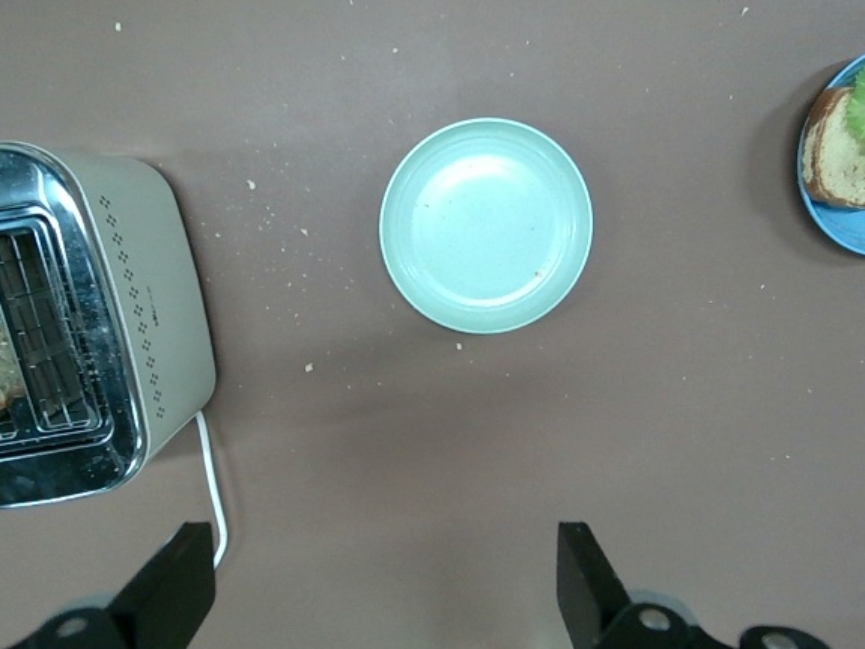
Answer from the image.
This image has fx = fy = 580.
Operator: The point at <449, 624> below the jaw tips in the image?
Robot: yes
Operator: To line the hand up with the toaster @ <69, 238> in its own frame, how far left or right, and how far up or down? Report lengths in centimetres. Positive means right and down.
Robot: (-22.3, -9.2)
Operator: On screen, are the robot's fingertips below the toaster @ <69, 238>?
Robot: yes
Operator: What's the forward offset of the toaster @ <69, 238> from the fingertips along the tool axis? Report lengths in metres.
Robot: 0.224
